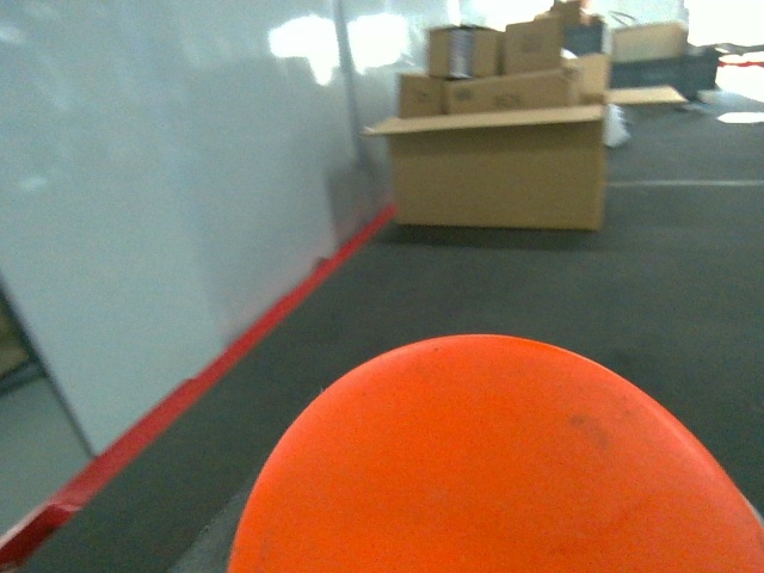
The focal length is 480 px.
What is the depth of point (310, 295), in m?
0.906
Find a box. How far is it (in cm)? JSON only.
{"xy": [462, 50], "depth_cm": 100.5}
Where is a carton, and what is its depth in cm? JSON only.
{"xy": [420, 92], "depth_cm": 107.5}
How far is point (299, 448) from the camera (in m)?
0.077
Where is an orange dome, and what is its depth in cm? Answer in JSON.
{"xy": [484, 454], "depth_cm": 7.2}
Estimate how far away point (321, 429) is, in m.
0.078
